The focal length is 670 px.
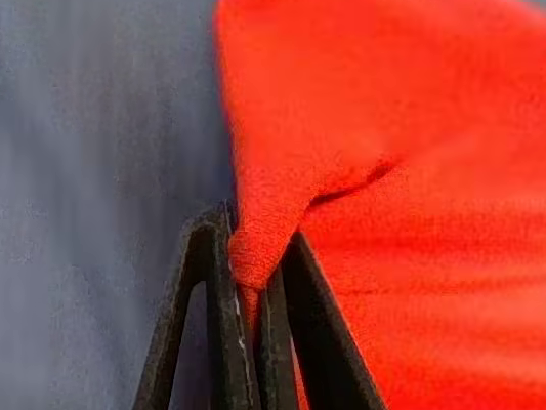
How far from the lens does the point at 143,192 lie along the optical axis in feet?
0.641

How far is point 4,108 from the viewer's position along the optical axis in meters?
0.187

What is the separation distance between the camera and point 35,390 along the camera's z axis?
0.561 ft

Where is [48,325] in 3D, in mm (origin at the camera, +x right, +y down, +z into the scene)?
(-62, 33, 177)

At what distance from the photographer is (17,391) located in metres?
0.170

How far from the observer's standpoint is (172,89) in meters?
0.205

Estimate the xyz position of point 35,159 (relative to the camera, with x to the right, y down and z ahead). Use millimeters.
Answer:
(-69, -13, 187)

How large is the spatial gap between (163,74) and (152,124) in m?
0.016

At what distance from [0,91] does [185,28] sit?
0.197ft

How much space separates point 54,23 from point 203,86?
0.048m

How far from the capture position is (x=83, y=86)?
7.70 inches

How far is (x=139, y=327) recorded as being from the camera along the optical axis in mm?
184

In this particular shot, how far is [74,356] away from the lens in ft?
0.579

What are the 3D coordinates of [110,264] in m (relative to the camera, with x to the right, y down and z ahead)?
(-0.047, 0.017, 0.187)

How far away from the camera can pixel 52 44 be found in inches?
7.68
